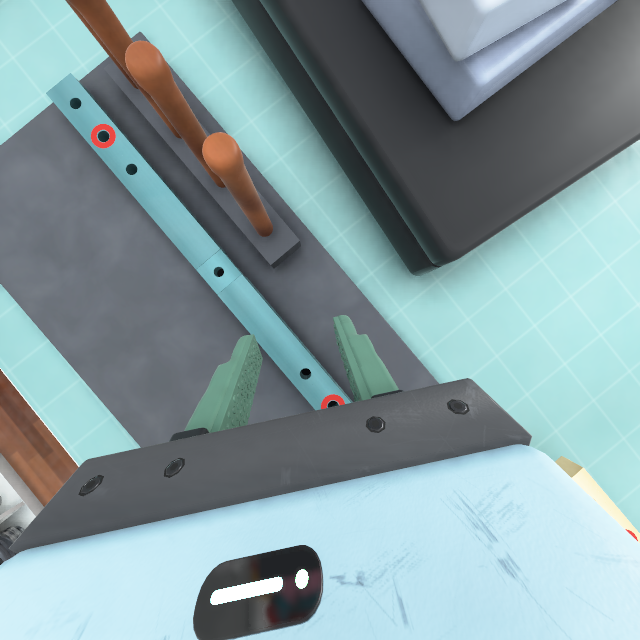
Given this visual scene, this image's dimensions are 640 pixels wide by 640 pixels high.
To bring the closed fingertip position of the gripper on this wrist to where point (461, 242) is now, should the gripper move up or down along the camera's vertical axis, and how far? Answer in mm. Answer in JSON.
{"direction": "up", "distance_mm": 69}

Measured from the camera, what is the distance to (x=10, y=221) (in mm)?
227

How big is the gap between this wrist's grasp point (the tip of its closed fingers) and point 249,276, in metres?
0.111

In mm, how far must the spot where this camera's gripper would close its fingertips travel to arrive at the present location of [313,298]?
86

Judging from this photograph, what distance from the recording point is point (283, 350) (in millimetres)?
213

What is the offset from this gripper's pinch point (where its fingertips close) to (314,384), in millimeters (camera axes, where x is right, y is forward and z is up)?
(10, 62, -48)

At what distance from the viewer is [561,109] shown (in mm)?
169

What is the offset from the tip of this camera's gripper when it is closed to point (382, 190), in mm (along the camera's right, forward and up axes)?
(68, 42, 122)

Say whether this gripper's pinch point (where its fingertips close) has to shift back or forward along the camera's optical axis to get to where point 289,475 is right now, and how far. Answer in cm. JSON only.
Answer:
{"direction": "back", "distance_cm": 10.2}

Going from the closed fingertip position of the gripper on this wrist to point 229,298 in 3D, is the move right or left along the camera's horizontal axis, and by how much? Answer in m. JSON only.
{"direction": "left", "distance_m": 0.069}

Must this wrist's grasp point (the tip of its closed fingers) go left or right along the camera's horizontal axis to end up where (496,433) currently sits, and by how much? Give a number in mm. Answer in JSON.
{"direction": "right", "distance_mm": 53}

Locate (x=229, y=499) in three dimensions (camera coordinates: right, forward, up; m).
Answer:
(-0.019, 0.047, -0.037)

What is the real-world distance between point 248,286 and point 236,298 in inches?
0.62

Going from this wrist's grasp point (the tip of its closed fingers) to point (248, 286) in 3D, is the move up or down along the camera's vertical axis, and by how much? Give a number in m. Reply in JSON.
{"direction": "up", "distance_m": 0.043}

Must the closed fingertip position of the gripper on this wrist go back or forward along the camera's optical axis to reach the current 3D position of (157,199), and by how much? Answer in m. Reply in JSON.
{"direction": "forward", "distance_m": 0.061}

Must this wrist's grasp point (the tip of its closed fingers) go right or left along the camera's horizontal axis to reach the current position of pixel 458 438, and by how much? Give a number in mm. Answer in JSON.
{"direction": "right", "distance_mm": 45}

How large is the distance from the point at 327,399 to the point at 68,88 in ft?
1.234

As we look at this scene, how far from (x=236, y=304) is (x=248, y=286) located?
0.020 m

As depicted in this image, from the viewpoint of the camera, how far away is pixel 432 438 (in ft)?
0.165

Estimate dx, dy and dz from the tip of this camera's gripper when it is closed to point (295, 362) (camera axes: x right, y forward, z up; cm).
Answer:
(-0.8, 6.2, -2.8)
